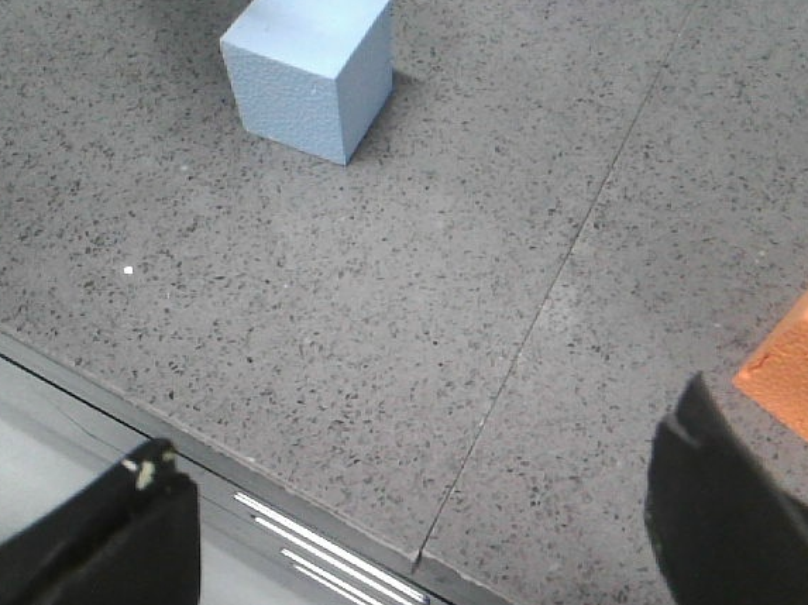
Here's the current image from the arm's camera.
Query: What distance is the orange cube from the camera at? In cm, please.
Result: Roughly 26.4 centimeters
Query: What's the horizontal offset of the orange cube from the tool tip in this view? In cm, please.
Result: Right: 14.6 centimeters
